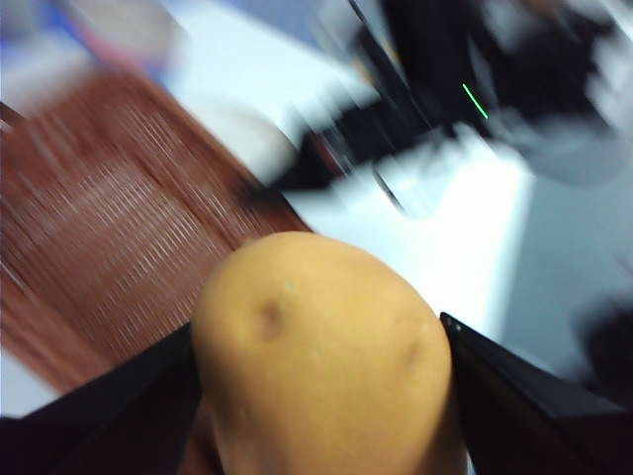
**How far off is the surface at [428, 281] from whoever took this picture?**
58.9 cm.

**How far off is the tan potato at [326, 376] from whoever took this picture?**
8.6 cm.

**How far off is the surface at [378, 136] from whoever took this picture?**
28.8 cm.

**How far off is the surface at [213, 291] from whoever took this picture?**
10.2 cm.

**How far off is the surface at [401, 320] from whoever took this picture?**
9.6 cm.

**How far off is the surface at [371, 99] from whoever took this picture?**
28.5 cm.

